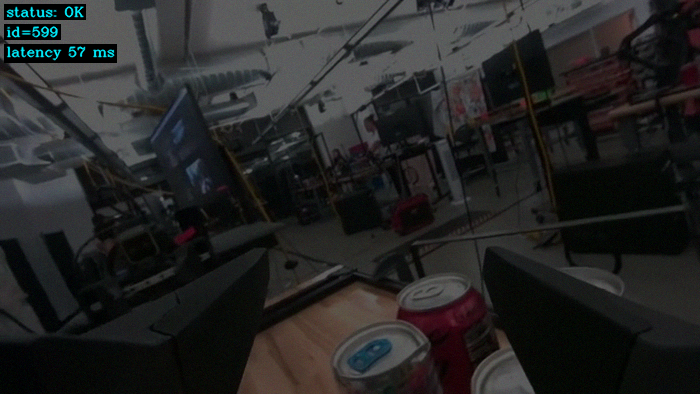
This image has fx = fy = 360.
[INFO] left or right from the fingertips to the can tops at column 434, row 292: right
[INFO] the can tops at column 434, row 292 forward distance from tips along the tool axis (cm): 11
